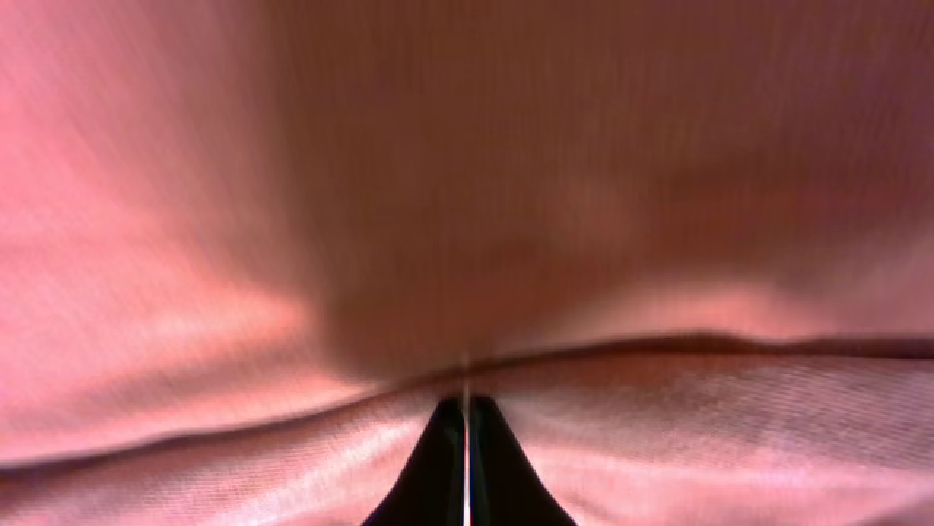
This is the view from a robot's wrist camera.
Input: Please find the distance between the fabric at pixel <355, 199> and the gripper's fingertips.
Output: 2.0 in
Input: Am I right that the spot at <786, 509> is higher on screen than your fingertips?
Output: no
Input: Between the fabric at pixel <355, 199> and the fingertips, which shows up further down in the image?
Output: the fingertips
